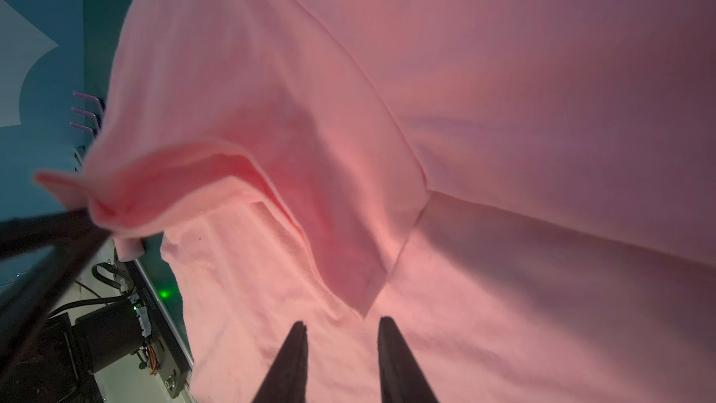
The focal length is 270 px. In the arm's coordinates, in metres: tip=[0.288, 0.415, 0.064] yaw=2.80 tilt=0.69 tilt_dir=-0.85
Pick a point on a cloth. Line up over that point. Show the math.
Cloth: pixel (421, 143)
Spot straight below the gripper: (385, 286)
Error right in the picture ≈ 0.015 m
Error up in the picture ≈ 0.064 m
Picture right, in the arm's axes = (cos(yaw), sin(yaw)) = (cos(2.80), sin(2.80)) = (-0.942, 0.335)
Picture up, in the arm's axes = (-sin(yaw), cos(yaw)) = (-0.335, -0.942)
Move = error right · picture right + error up · picture up = 0.015 · (-0.942, 0.335) + 0.064 · (-0.335, -0.942) = (-0.036, -0.055) m
New position = tip + move = (0.288, 0.415) + (-0.036, -0.055) = (0.252, 0.360) m
Length of the move = √((-0.036)² + (-0.055)²) = 0.066 m
Lined up before moving (within 0.02 m)? 0.066 ≥ 0.02, so no
